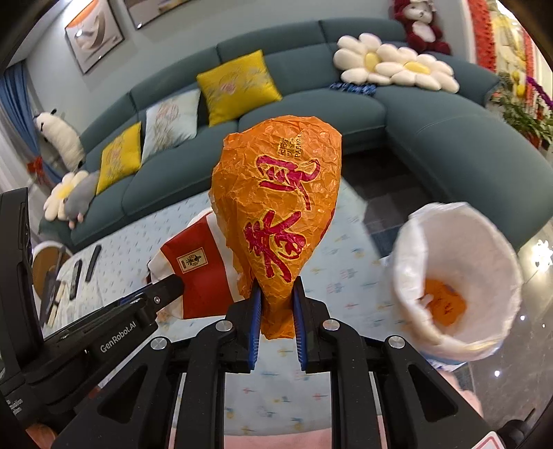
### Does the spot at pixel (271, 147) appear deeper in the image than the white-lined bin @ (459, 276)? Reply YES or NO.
NO

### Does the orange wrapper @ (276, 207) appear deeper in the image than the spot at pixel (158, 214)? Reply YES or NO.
NO

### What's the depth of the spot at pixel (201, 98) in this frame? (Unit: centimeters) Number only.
107.9

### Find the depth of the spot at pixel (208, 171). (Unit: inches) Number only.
34.8

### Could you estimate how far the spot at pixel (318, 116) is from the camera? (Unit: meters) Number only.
0.818

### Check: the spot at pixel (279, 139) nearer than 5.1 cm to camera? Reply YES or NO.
NO

